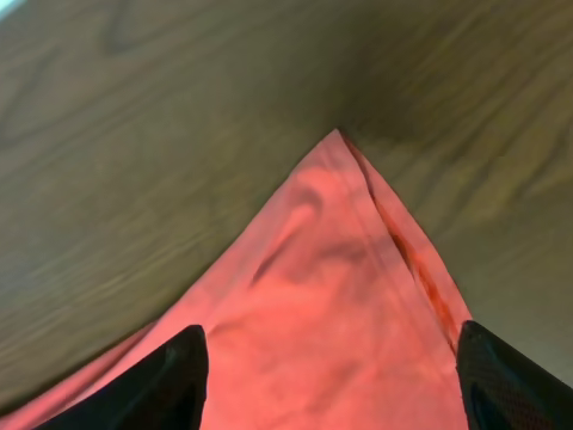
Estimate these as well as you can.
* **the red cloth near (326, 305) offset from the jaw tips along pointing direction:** 5 in
